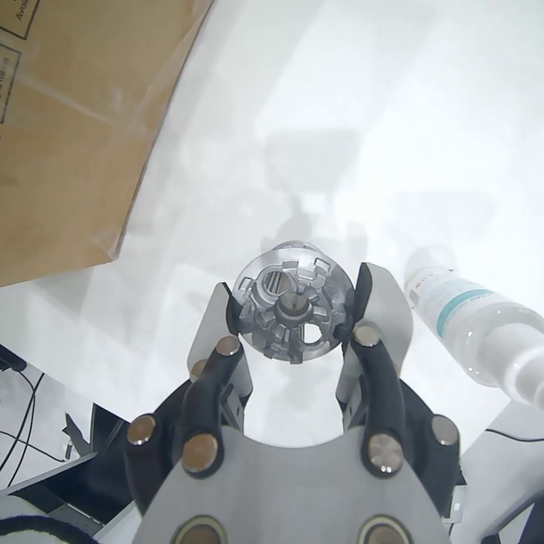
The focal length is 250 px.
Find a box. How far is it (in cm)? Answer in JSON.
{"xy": [79, 80], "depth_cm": 11.8}
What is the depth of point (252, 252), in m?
0.208
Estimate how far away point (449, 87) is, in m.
0.161
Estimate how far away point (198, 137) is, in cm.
19.2
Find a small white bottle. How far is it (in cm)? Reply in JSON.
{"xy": [500, 340], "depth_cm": 9.8}
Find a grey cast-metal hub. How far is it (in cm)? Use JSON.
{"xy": [292, 289], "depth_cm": 11.2}
